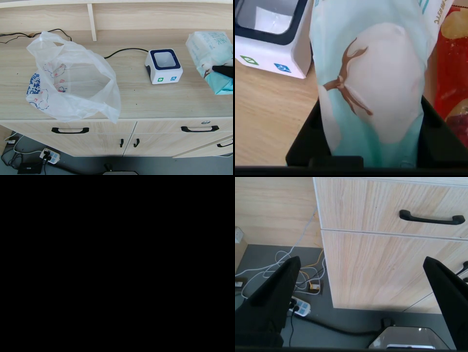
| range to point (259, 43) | 18cm |
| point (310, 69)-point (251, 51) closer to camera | point (251, 51) |
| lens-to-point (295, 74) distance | 21cm |
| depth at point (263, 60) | 20cm |
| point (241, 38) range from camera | 19cm |
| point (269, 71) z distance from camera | 23cm |
